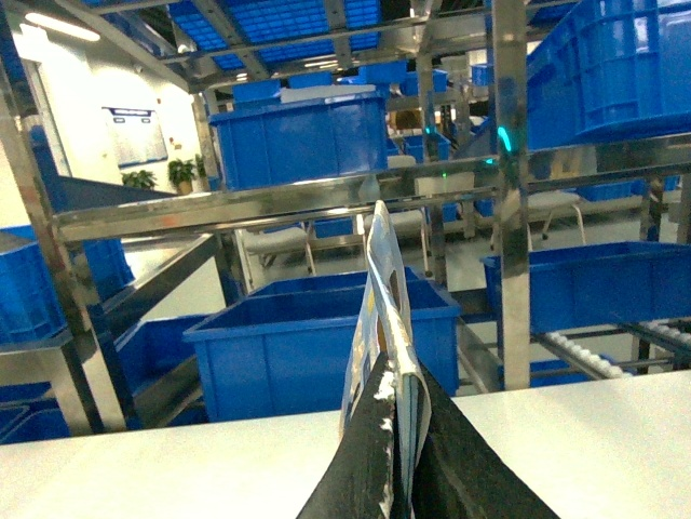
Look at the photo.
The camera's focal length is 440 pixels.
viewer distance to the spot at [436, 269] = 134.3 cm
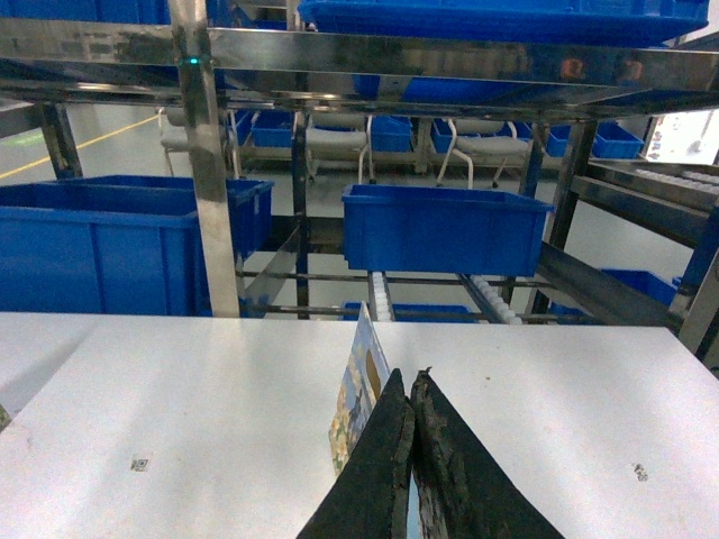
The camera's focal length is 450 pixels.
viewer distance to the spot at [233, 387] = 50.2 cm
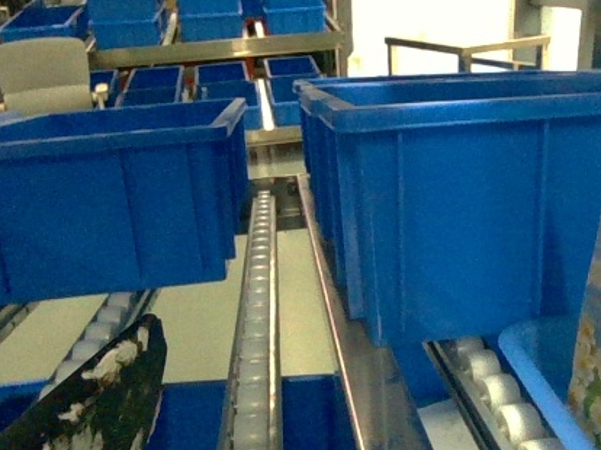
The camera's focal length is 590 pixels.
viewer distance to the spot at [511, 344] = 38.4 cm
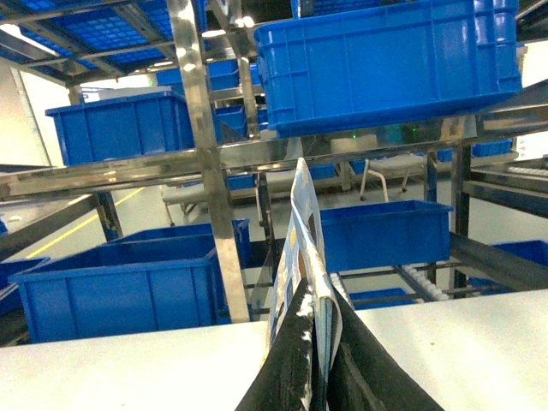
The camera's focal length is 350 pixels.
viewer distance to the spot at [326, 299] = 7.9 cm
